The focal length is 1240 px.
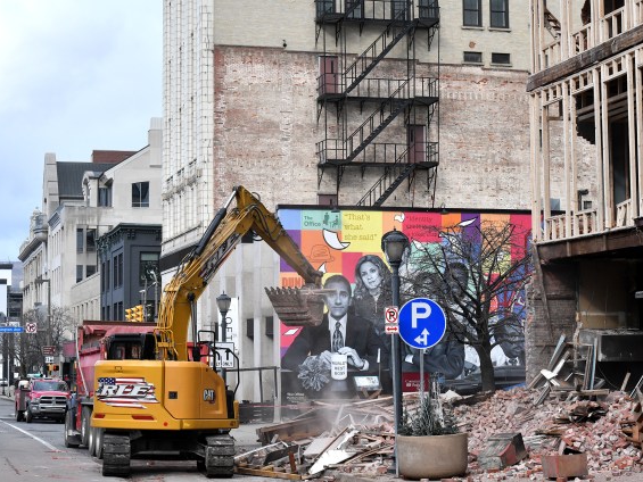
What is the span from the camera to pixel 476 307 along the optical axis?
132 ft

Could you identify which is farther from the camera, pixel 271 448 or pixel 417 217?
pixel 417 217

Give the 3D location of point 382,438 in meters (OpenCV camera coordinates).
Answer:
(1.27, 4.08, 25.57)

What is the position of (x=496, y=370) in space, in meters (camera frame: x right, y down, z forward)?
(7.49, 5.52, 52.96)

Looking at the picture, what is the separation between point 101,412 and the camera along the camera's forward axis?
2450 cm

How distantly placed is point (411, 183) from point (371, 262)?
33.8ft

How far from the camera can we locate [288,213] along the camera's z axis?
5252 centimetres

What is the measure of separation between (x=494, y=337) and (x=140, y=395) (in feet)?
81.6

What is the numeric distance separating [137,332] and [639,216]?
11575mm

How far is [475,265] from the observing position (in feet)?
138

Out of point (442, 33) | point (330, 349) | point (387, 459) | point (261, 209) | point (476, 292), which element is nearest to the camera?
point (387, 459)

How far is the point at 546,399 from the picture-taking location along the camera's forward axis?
85.6 ft

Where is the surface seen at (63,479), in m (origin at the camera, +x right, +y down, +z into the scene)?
(-4.82, 4.45, 23.08)

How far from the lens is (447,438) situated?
2084 centimetres

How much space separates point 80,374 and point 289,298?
6.08 metres

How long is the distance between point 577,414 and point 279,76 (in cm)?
4031

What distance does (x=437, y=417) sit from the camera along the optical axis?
70.5 feet

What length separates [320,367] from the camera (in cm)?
5163

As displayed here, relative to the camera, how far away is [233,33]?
61315 mm

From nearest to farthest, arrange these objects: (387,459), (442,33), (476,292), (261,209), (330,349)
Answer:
(387,459) → (261,209) → (476,292) → (330,349) → (442,33)

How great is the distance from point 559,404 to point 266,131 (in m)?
37.7

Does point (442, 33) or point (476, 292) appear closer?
point (476, 292)
